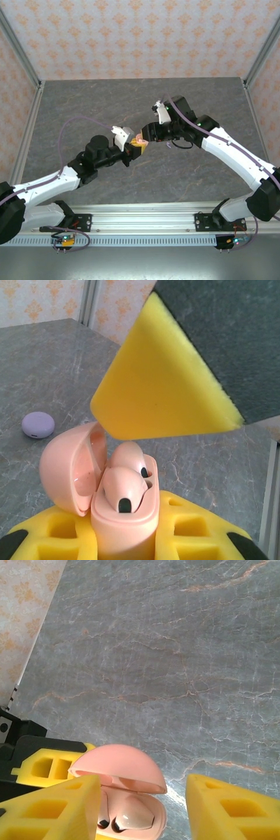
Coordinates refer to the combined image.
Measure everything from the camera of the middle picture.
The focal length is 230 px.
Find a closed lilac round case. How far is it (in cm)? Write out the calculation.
Position in the image: (38, 425)
Opposite edges: (21, 425), (54, 425)
Size in the image = 54 - 21 = 33 px
Real size ≈ 4.9 cm
Depth = focal length · real size / size in the image = 230 · 4.9 / 33 = 34.2 cm
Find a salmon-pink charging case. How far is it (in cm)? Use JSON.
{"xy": [125, 523], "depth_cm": 5.9}
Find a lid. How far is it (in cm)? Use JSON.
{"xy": [69, 466], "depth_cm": 6.0}
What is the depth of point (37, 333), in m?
0.620
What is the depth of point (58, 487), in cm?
6.1
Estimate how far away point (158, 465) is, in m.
0.388
